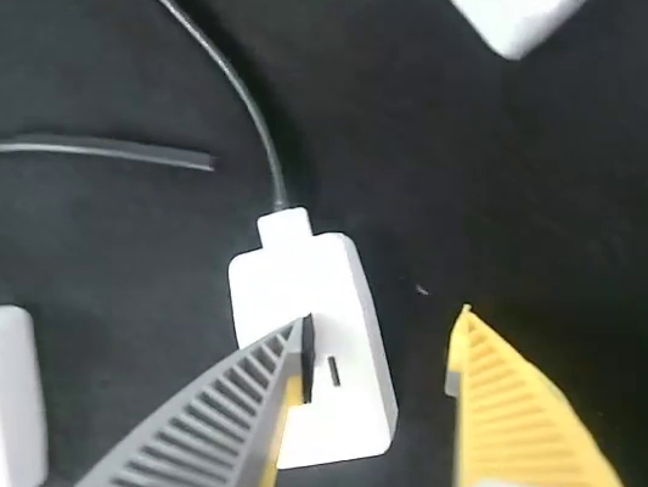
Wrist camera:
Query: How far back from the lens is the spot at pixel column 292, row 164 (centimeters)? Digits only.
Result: 13.1
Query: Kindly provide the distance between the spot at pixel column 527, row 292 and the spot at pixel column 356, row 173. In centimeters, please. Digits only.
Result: 4.8
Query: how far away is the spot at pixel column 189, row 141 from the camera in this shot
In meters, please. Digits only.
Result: 0.133
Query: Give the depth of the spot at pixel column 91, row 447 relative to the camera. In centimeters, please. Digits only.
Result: 14.5
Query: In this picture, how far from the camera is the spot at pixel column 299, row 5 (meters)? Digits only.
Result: 0.127
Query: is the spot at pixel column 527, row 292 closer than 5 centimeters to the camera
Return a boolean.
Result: False
